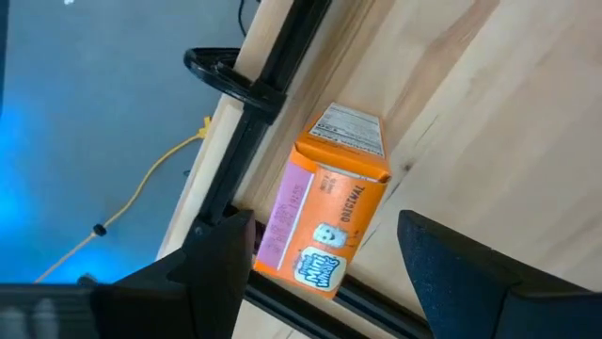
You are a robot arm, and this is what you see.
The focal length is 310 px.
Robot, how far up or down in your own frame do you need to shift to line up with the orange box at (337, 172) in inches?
Up 0.5 in
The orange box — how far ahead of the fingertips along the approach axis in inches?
0.7 in
